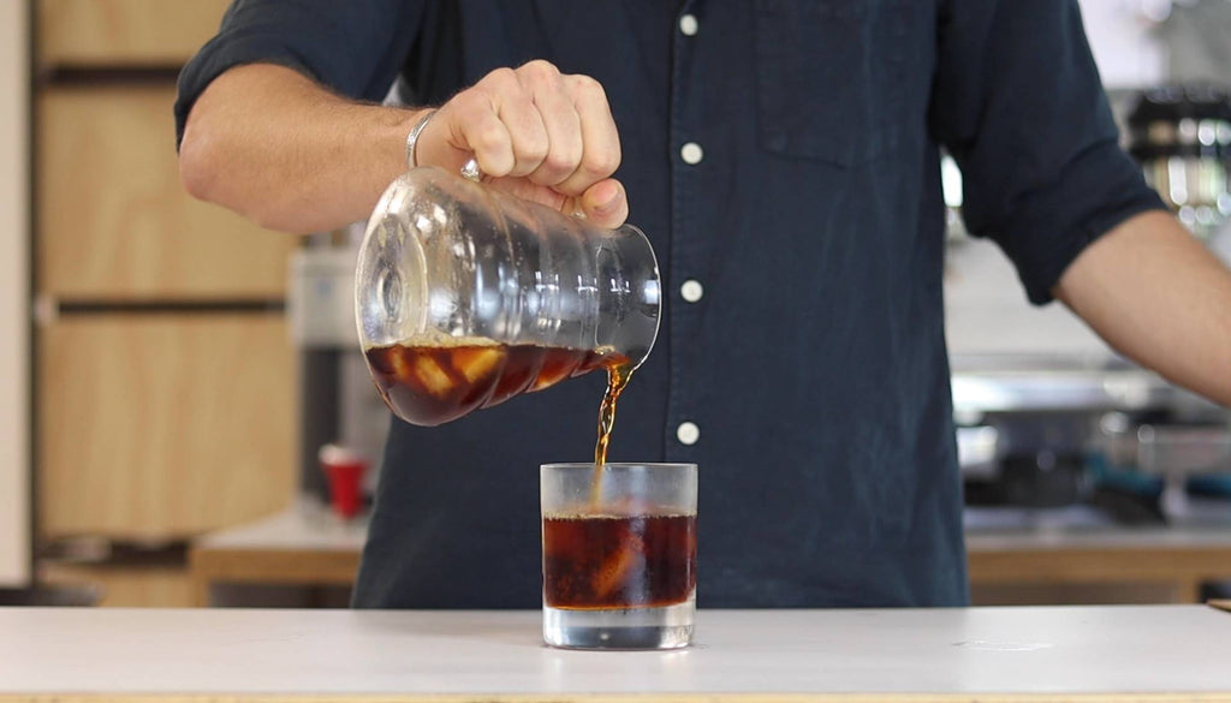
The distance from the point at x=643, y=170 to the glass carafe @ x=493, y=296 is 0.5m.
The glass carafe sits 1.3m from the camera.
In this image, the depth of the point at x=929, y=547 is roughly 1.8m.
